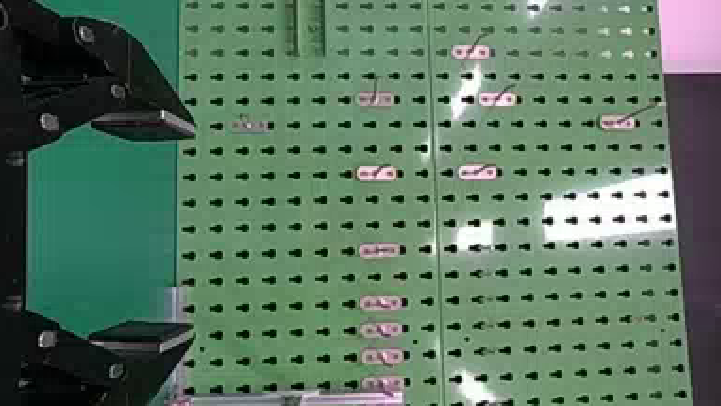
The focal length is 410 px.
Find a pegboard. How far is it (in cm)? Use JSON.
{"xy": [408, 170], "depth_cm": 80.2}
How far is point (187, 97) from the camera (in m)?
0.79
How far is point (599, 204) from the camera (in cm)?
82.0
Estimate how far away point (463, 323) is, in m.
0.79
